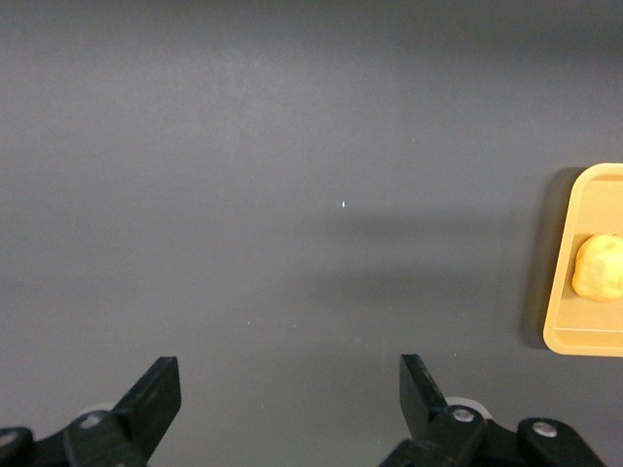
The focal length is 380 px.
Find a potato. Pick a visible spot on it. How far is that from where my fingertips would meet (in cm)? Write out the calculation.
Where the fingertips would meet: at (290, 380), depth ≈ 16.4 cm
Potato: at (600, 268), depth ≈ 47.5 cm
Forward = object depth − fingertip depth = 47.5 − 16.4 = 31.1 cm
Right of the fingertips ≈ 37.4 cm
Down from the fingertips ≈ -2.4 cm
Distance = √(forward² + right² + down²) = √(31.1² + 37.4² + (-2.4)²) = 48.7 cm
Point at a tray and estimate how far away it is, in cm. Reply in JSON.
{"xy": [565, 264], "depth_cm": 49.9}
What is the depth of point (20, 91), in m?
0.478
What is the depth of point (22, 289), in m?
0.545
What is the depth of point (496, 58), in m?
0.458
